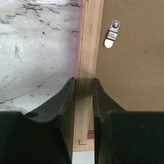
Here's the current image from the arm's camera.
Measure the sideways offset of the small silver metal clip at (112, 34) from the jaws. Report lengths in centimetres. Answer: Best guess: 2.5cm to the right.
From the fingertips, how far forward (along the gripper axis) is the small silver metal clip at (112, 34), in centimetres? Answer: Estimated 3.6cm.
